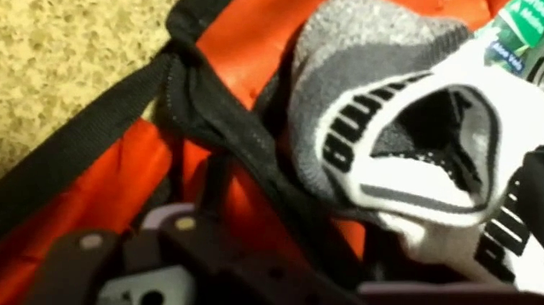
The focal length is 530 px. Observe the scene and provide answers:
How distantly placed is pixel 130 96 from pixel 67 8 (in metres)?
0.053

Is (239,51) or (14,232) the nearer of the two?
(239,51)

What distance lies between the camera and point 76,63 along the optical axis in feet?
0.684

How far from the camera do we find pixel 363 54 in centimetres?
14.8

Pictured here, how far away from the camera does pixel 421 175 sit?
0.165m

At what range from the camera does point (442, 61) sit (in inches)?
5.92

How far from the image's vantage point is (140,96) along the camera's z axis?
0.187 metres

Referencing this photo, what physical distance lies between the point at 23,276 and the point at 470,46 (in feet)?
0.539

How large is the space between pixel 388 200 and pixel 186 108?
66mm

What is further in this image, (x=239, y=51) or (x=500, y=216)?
(x=500, y=216)

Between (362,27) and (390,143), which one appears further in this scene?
(390,143)

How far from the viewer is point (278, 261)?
0.096 meters

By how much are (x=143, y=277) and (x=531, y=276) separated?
14.6cm

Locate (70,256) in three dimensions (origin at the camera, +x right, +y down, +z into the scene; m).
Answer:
(-0.038, 0.020, 0.103)

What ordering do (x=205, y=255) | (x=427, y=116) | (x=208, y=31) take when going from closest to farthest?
1. (x=205, y=255)
2. (x=208, y=31)
3. (x=427, y=116)

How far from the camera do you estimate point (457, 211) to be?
163 mm

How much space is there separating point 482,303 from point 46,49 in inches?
7.16

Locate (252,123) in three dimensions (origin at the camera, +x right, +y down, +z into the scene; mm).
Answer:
(-6, -9, 159)

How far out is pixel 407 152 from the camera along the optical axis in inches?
6.65

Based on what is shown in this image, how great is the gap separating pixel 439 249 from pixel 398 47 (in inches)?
2.92

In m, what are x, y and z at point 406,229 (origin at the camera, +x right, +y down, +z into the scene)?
(0.044, 0.025, 0.175)

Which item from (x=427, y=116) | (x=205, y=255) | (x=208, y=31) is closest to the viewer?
(x=205, y=255)

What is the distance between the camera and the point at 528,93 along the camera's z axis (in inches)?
6.60
